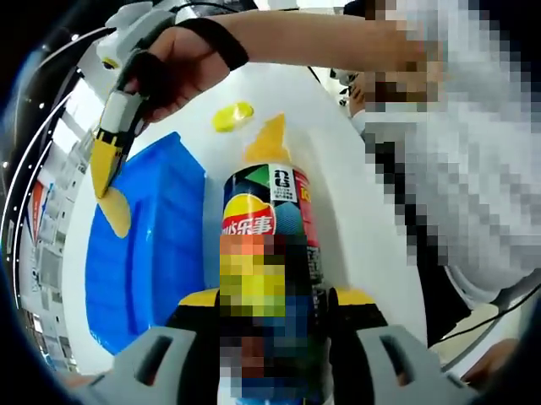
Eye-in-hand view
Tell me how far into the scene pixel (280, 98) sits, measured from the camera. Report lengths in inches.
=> 10.1
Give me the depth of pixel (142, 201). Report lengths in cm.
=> 22.5
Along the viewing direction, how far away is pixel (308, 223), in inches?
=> 4.0
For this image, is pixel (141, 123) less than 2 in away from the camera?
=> No
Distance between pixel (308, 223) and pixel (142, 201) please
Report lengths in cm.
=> 26.3
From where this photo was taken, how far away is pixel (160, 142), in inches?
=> 6.1
